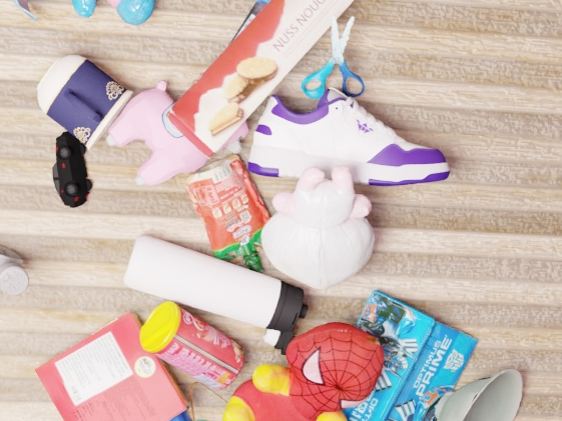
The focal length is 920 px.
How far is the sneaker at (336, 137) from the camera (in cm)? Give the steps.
Opposite edges: (249, 149), (449, 166)
Actual span parallel to the image plane ≈ 24.4 cm
Span in pixels = sqrt((449 - 249)^2 + (166 - 149)^2) = 201 px
Depth = focal length * actual span / span in pixels = 920 * 24.4 / 201 = 111.7 cm
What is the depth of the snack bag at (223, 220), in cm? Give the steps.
Opposite edges: (215, 161), (262, 272)
Actual span parallel to the image plane ≈ 15.1 cm
Span in pixels = sqrt((262 - 215)^2 + (272 - 161)^2) = 121 px
Depth = focal length * actual span / span in pixels = 920 * 15.1 / 121 = 114.8 cm
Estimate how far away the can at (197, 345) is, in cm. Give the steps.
Opposite edges: (147, 318), (238, 374)
Actual span parallel to the image plane ≈ 13.2 cm
Span in pixels = sqrt((238 - 147)^2 + (374 - 318)^2) = 107 px
Depth = focal length * actual span / span in pixels = 920 * 13.2 / 107 = 113.5 cm
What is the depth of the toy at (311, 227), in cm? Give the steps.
Opposite edges: (317, 168), (318, 289)
Actual span parallel to the image plane ≈ 14.6 cm
Span in pixels = sqrt((318 - 317)^2 + (289 - 168)^2) = 121 px
Depth = focal length * actual span / span in pixels = 920 * 14.6 / 121 = 111.0 cm
